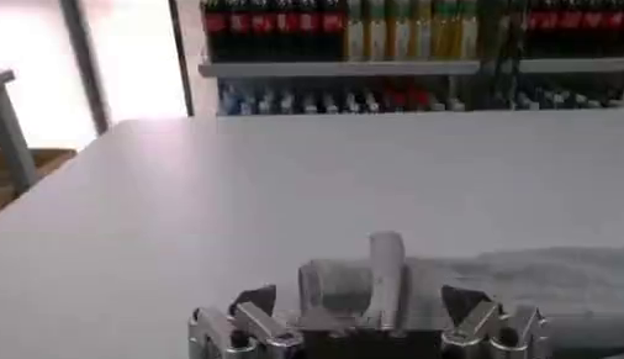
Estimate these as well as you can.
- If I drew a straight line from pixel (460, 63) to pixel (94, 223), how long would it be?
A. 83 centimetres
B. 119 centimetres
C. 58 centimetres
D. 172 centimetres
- B
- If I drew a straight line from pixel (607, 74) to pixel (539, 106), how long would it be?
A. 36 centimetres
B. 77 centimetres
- A
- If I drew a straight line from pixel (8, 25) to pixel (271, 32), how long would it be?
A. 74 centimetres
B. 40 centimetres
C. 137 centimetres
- C
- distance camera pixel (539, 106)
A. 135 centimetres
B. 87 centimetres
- A
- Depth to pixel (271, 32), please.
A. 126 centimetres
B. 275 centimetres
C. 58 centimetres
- A
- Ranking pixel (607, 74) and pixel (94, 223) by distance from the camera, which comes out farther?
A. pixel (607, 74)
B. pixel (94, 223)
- A
